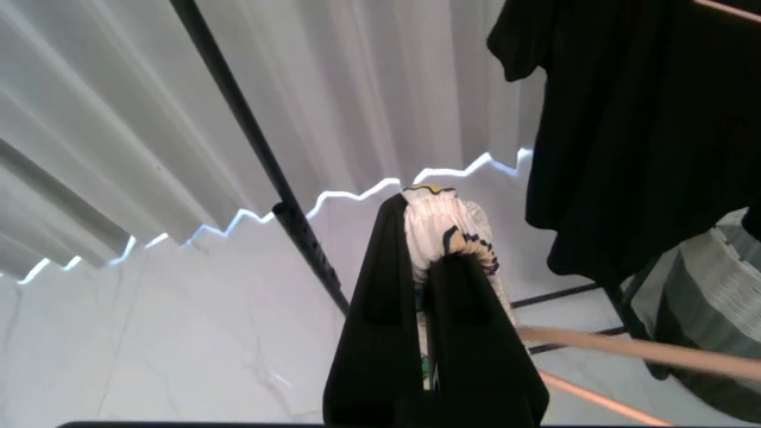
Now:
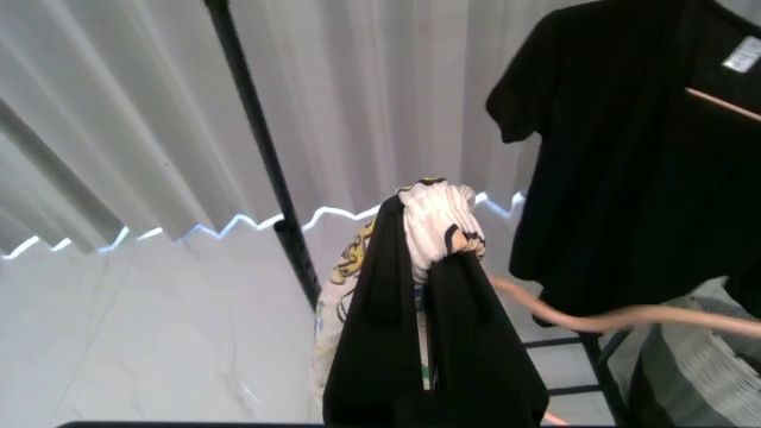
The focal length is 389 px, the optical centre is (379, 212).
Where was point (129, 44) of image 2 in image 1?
[99, 48]
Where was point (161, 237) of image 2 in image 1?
[167, 242]
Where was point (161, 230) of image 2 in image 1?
[166, 235]
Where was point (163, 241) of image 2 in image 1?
[171, 246]
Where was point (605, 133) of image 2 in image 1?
[606, 64]
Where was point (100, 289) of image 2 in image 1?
[117, 301]
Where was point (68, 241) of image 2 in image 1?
[78, 259]
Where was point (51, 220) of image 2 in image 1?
[59, 241]
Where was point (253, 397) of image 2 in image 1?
[285, 382]
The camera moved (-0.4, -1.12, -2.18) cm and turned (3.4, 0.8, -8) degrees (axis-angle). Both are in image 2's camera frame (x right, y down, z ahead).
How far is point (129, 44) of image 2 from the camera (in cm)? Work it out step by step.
Match in image 1: (99, 48)
Lens distortion: small
With the camera's turn undone = (99, 48) rotated by (-3.4, -0.8, 8) degrees = (122, 36)
Parallax in y = 36 - 44 = -8 px, too small to triangulate
Depth by eye: about 102.5 cm
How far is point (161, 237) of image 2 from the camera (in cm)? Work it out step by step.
Match in image 1: (167, 242)
Lens distortion: small
With the camera's turn undone = (167, 242) rotated by (-3.4, -0.8, 8) degrees = (155, 235)
Parallax in x = 155 - 161 = -6 px, too small to triangulate
Depth by eye: about 157.8 cm
